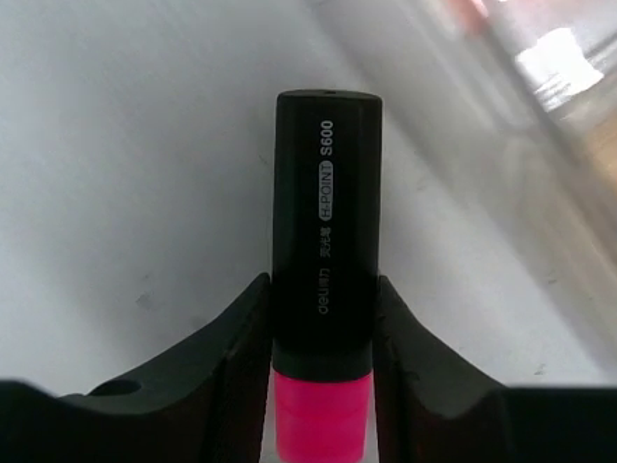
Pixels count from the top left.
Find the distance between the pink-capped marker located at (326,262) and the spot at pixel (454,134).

4.5cm

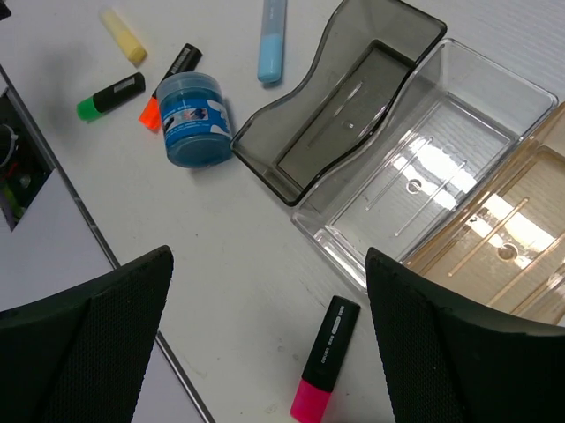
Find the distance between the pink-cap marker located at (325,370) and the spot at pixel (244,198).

17.3cm

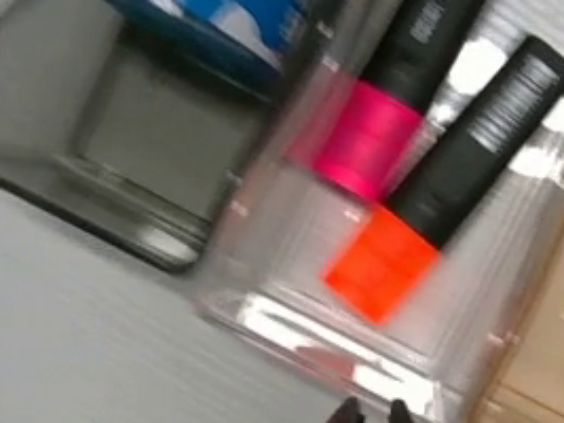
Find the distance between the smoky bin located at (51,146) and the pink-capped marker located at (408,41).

12.6cm

